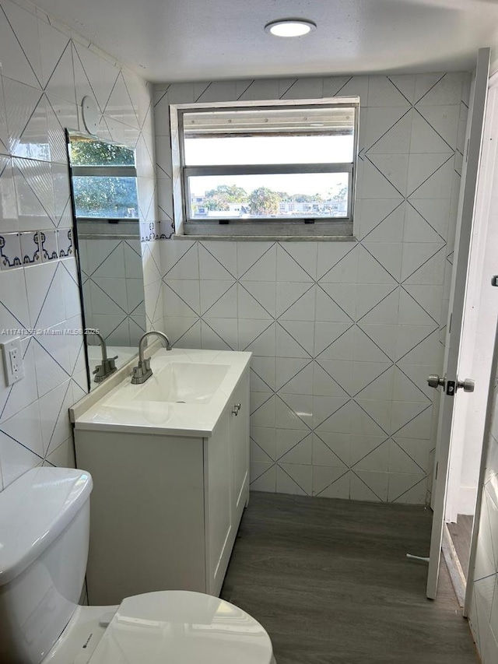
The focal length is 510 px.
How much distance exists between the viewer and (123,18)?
5.36 feet

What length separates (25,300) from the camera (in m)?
1.54

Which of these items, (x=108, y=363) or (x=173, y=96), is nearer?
(x=108, y=363)

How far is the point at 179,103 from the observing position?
8.39 feet

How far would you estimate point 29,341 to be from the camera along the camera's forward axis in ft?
5.18

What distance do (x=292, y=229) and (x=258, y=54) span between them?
894 mm

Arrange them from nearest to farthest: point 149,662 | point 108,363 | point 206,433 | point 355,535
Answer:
point 149,662 → point 206,433 → point 108,363 → point 355,535

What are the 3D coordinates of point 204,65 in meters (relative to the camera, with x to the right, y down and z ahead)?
(-0.19, -1.14, 2.20)

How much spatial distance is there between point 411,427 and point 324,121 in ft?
5.40

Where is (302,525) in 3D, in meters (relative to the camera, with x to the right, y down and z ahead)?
(0.27, 0.99, 2.62)

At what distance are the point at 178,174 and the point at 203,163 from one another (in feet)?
0.48

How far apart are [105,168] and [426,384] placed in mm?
1848

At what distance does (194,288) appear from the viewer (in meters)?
2.74

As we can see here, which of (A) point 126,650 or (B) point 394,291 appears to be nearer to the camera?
(A) point 126,650

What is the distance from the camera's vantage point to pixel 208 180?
108 inches

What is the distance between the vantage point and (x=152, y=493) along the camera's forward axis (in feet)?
6.08

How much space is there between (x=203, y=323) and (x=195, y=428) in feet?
3.57

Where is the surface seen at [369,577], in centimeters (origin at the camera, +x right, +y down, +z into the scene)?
(53, 108, 226)

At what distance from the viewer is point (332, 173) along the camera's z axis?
264cm

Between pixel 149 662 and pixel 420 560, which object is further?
pixel 420 560

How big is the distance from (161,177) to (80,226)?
89cm

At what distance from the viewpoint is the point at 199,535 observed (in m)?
1.85

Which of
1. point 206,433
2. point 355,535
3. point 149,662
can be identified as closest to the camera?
point 149,662
